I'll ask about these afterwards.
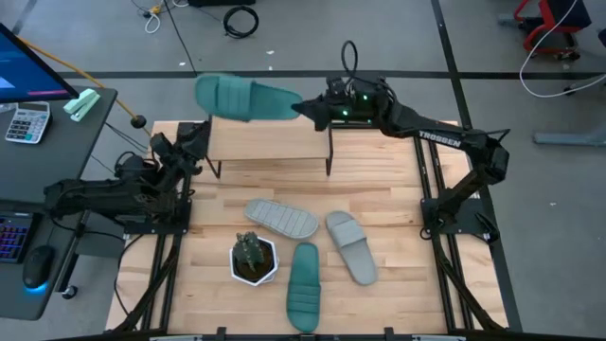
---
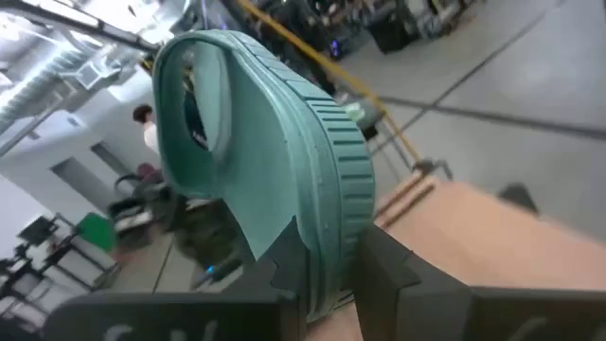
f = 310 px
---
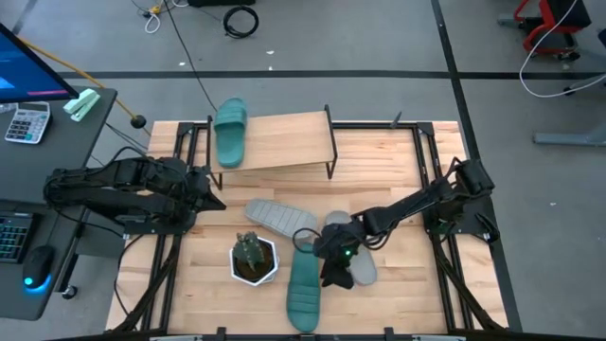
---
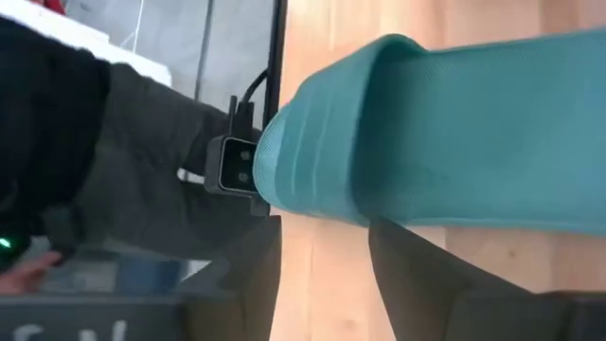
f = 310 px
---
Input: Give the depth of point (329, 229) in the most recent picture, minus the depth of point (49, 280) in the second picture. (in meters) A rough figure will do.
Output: -4.7 metres
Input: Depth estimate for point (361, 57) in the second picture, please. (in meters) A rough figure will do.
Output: 5.5 metres
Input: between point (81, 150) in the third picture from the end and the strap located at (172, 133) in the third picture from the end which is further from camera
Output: point (81, 150) in the third picture from the end
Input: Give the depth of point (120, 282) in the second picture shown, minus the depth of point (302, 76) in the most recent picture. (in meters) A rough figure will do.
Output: 4.6 metres
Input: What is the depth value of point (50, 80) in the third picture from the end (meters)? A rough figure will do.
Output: 4.2 metres
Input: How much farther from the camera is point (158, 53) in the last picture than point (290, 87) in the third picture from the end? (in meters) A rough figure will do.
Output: 2.8 metres
